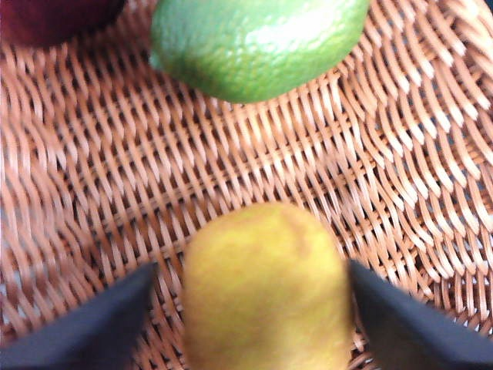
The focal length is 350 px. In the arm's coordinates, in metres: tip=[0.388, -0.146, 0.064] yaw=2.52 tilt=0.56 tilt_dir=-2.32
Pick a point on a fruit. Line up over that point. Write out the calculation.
Fruit: pixel (267, 302)
Going straight down, the gripper lands at: (255, 269)
Offset right in the picture ~ 0.002 m
Offset up in the picture ~ -0.007 m
Picture right, in the arm's axes = (cos(yaw), sin(yaw)) = (cos(2.52), sin(2.52)) = (-0.813, 0.582)
Picture up, in the arm's axes = (-sin(yaw), cos(yaw)) = (-0.582, -0.813)
Move = offset right * picture right + offset up * picture up = 0.002 * (-0.813, 0.582) + (-0.007) * (-0.582, -0.813) = (0.002, 0.007) m
New position = tip + move = (0.388, -0.146) + (0.002, 0.007) = (0.390, -0.139) m
Distance to move = sqrt(0.002**2 + 0.007**2) = 0.007 m
Lined up to begin with (within 0.02 m)? 0.007 < 0.02, so yes
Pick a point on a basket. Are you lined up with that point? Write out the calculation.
Basket: pixel (122, 159)
Going straight down, the gripper lands at: (255, 269)
Offset right in the picture ~ -0.054 m
Offset up in the picture ~ 0.046 m
Picture right, in the arm's axes = (cos(yaw), sin(yaw)) = (cos(2.52), sin(2.52)) = (-0.813, 0.582)
Picture up, in the arm's axes = (-sin(yaw), cos(yaw)) = (-0.582, -0.813)
Move = offset right * picture right + offset up * picture up = -0.054 * (-0.813, 0.582) + 0.046 * (-0.582, -0.813) = (0.017, -0.069) m
New position = tip + move = (0.388, -0.146) + (0.017, -0.069) = (0.405, -0.215) m
Distance to move = sqrt(0.017**2 + (-0.069)**2) = 0.071 m
Lined up (within 0.02 m)? 0.071 >= 0.02, so no
